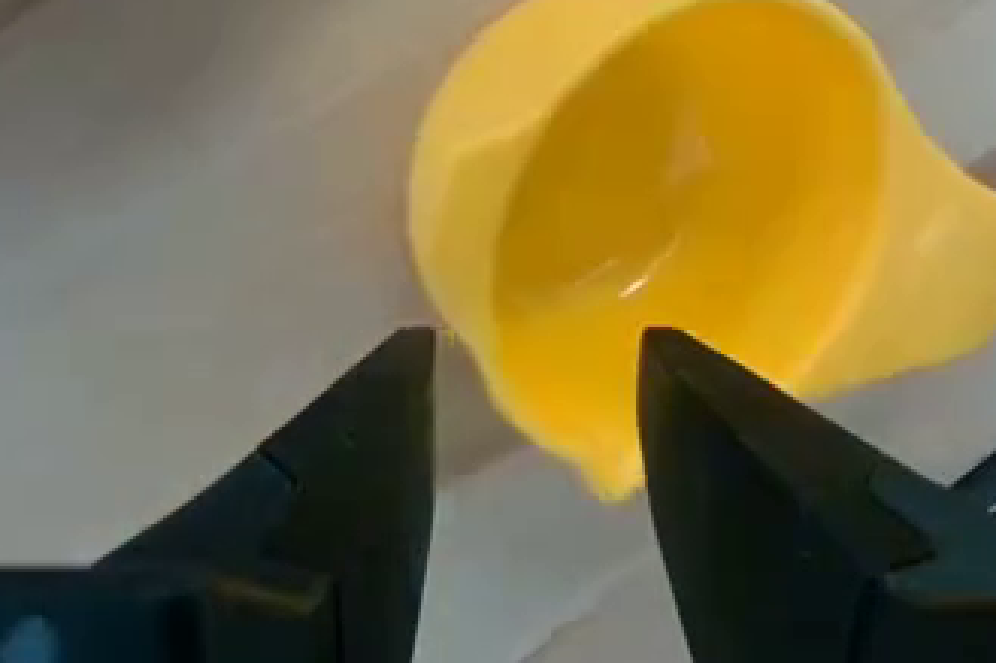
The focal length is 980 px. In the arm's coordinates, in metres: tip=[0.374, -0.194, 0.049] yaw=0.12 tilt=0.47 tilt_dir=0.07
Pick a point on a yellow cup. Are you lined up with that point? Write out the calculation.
Yellow cup: pixel (685, 177)
Where the gripper would land: (466, 300)
Error right in the picture ≈ 0.054 m
Error up in the picture ≈ 0.000 m
Picture right, in the arm's axes = (cos(yaw), sin(yaw)) = (cos(0.12), sin(0.12)) = (0.993, 0.120)
Picture up, in the arm's axes = (-sin(yaw), cos(yaw)) = (-0.120, 0.993)
Move = error right × picture right + error up × picture up = 0.054 × (0.993, 0.120) + 0.000 × (-0.120, 0.993) = (0.054, 0.006) m
Goal = tip + move = (0.374, -0.194) + (0.054, 0.006) = (0.428, -0.188) m
Length of the move = √(0.054² + 0.006²) = 0.054 m
Lined up (within 0.02 m)? 0.054 ≥ 0.02, so no
